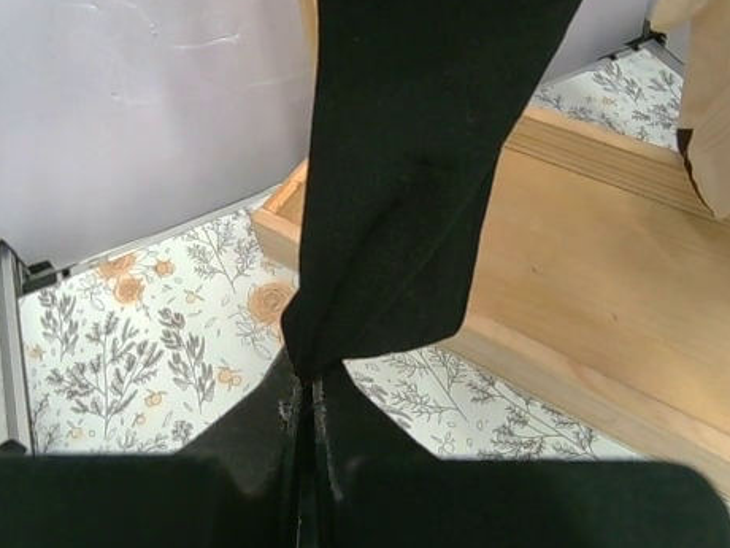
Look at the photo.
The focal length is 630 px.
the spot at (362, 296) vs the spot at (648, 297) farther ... spot at (648, 297)
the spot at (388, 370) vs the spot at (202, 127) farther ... spot at (202, 127)
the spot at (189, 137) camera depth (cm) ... 60.1
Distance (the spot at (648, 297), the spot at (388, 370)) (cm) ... 21.7
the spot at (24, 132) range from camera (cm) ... 52.9
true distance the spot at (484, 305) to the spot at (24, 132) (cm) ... 42.9
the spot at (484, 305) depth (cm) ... 52.4
